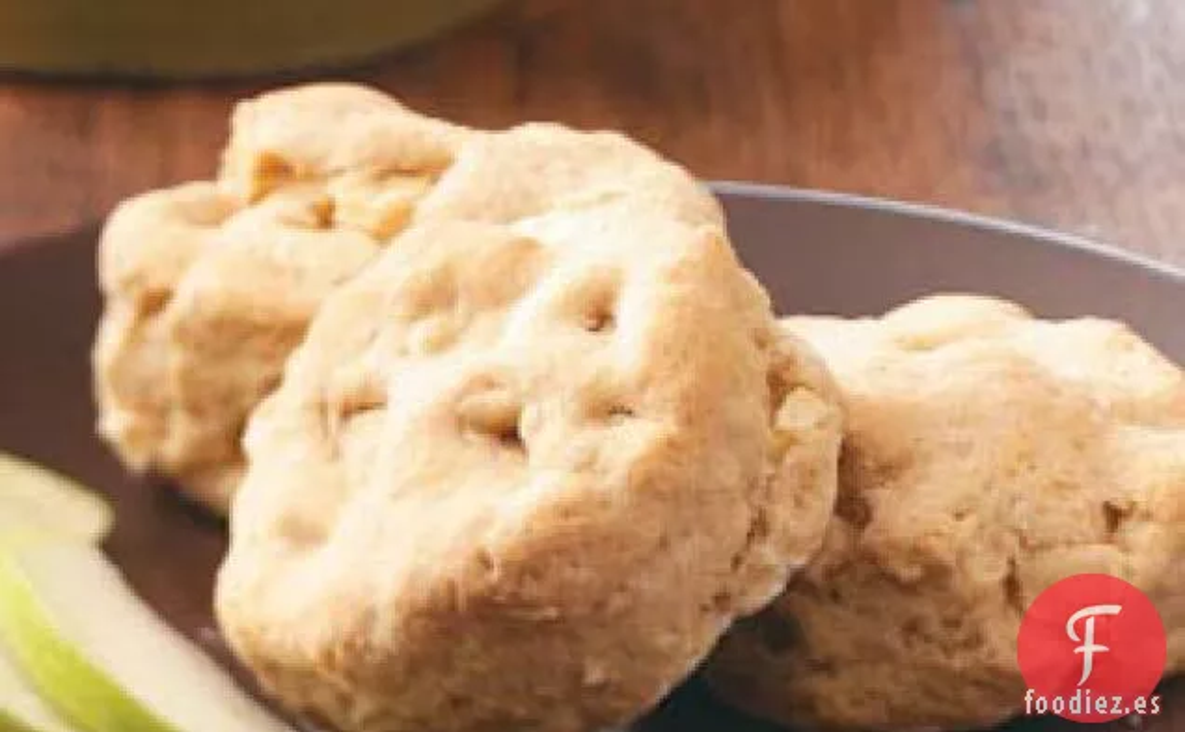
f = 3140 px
### What's the biggest dimension of the biscuit seen at (306, 246)?
6.3 centimeters.

